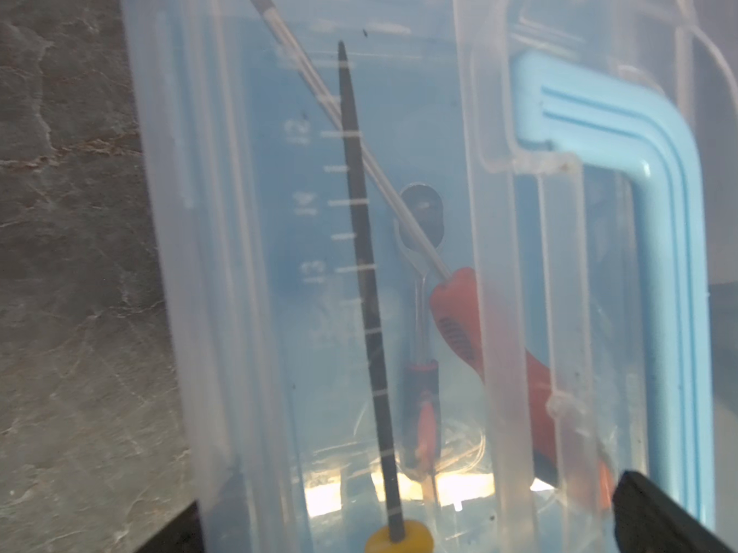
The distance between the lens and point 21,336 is 16.9 centimetres.
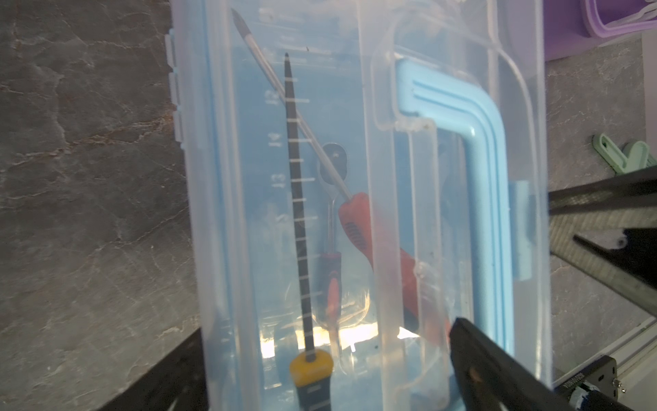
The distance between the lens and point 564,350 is 31.9 centimetres.
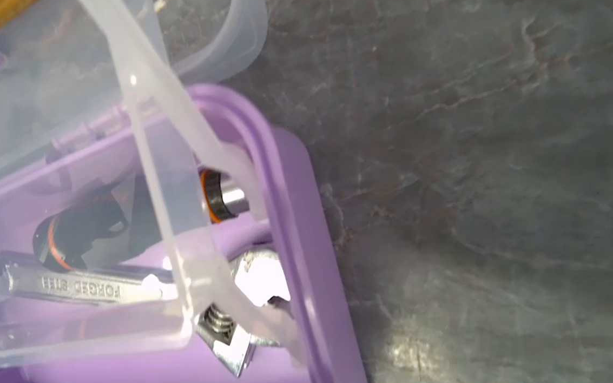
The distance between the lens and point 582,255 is 15.1 centimetres.
